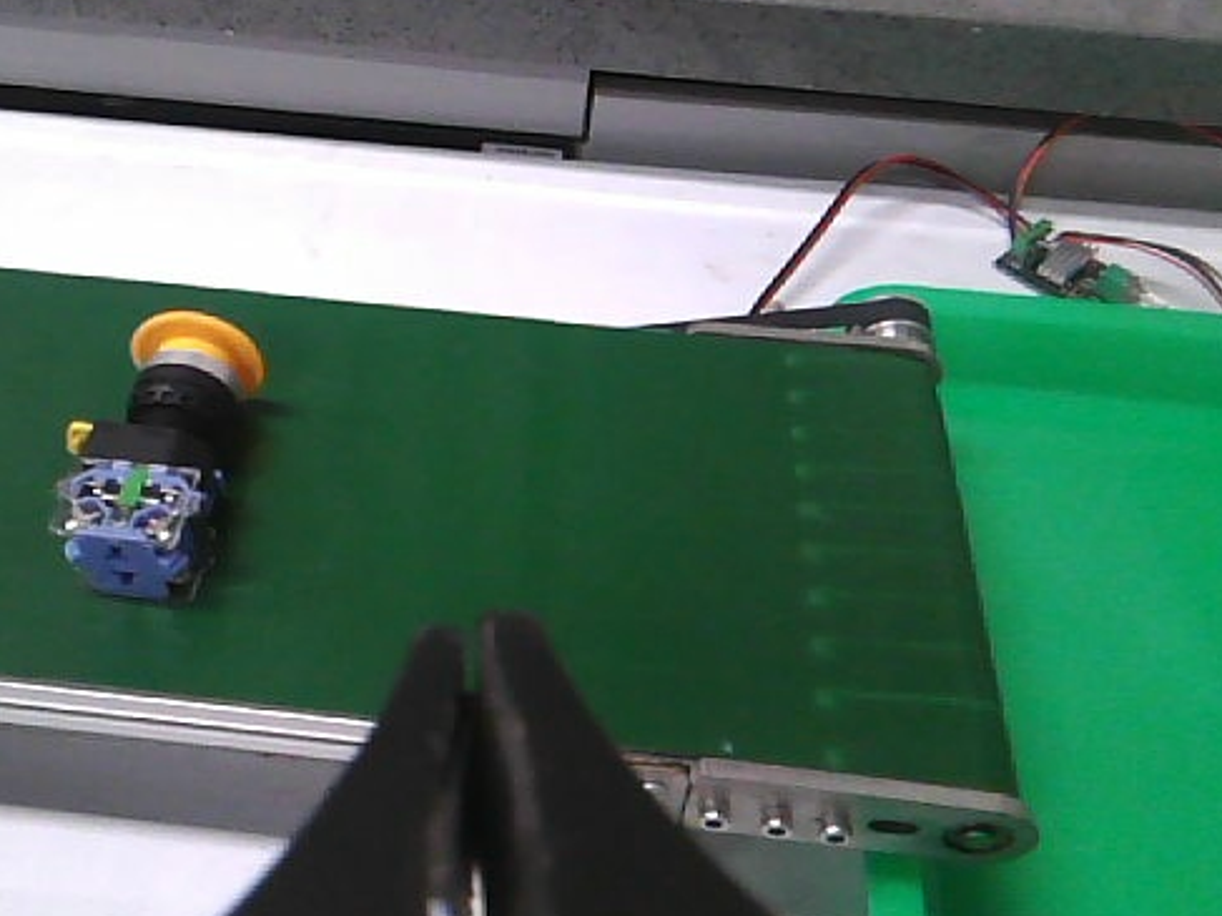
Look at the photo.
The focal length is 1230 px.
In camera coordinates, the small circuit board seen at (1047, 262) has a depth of fifty-two centimetres.
